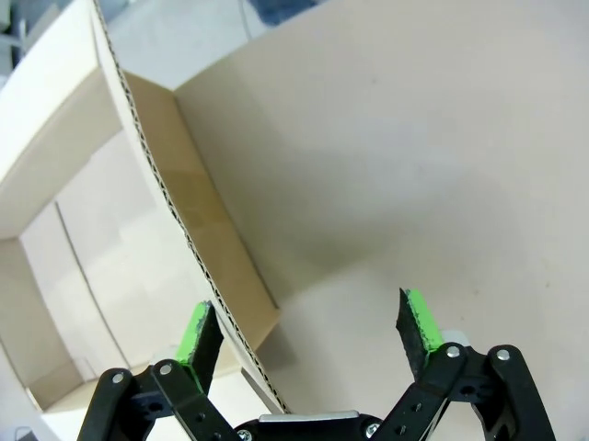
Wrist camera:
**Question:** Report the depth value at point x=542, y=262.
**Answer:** 25.4 cm

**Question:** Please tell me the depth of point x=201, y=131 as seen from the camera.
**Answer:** 31.4 cm

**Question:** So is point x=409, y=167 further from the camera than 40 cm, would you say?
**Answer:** No

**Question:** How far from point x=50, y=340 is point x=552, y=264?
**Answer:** 61.5 cm

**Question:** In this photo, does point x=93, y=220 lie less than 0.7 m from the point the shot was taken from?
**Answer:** Yes

